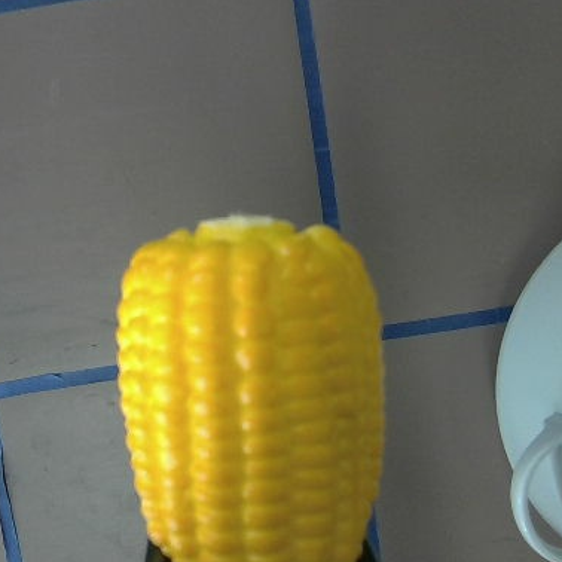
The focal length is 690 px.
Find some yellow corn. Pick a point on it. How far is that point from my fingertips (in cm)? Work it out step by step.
Where the fingertips would meet: at (251, 554), depth: about 16.0 cm
Yellow corn: at (249, 338), depth: about 11.4 cm
Forward = object depth - fingertip depth = 11.4 - 16.0 = -4.6 cm
Right of the fingertips: about -0.4 cm
Down from the fingertips: about -5.3 cm
Distance = sqrt(forward^2 + right^2 + down^2) = sqrt((-4.6)^2 + (-0.4)^2 + (-5.3)^2) = 7.0 cm
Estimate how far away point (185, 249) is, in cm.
12.2
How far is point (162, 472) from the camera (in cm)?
12.3
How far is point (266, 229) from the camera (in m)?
0.123
